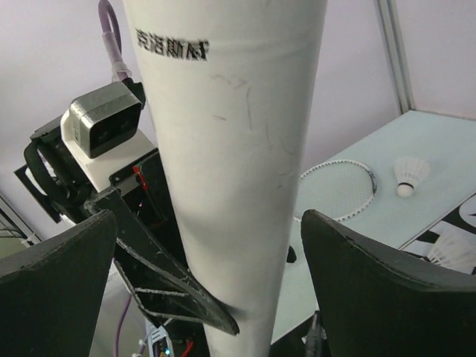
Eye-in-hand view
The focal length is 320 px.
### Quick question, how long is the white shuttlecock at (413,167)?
About 7.0 cm.

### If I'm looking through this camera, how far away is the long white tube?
About 8.8 cm.

